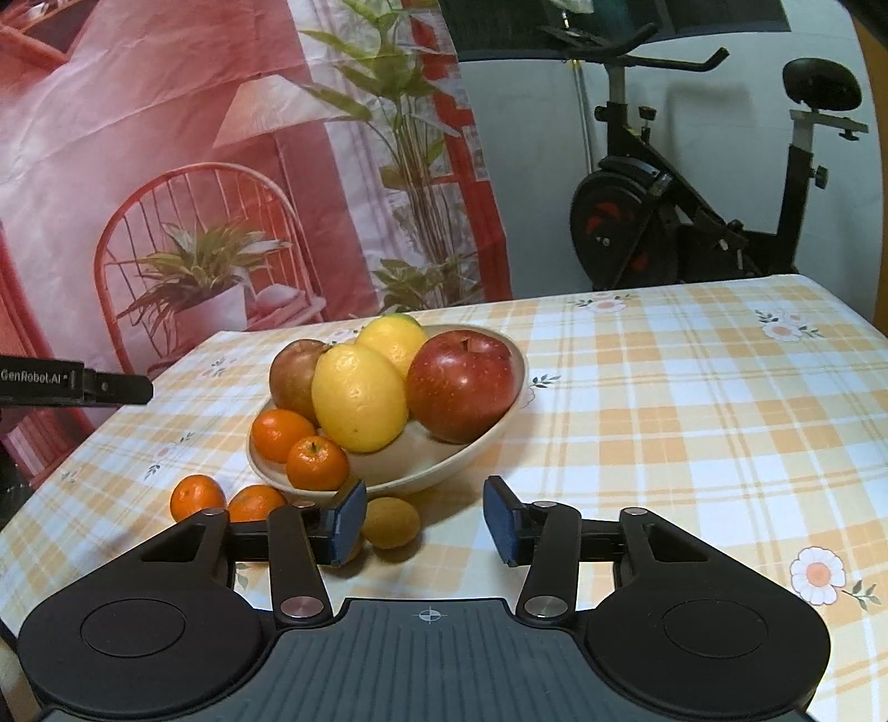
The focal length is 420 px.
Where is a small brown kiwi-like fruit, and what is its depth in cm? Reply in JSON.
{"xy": [291, 372], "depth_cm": 27.3}
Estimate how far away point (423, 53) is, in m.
0.725
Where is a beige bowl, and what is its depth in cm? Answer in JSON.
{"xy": [383, 470], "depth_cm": 23.7}
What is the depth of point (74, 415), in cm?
55.8
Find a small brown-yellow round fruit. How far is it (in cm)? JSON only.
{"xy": [393, 520], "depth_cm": 18.2}
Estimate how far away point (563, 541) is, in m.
0.078
